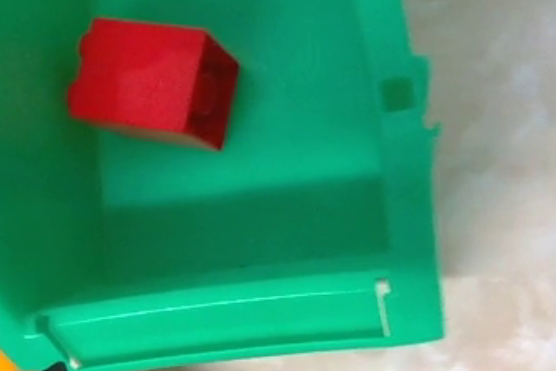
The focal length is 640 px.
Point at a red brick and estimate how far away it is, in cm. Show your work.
Position in the image: (153, 82)
Endpoints: (78, 66), (235, 93)
Size in pixels = sqrt((235 - 78)^2 + (93 - 66)^2) = 159 px
Real size: about 4.9 cm
Depth = focal length * real size / size in pixels = 640 * 4.9 / 159 = 19.7 cm
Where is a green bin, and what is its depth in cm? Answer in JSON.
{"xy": [215, 326], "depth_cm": 17.2}
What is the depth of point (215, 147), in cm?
21.0
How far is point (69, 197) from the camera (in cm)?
20.0
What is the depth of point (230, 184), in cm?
21.4
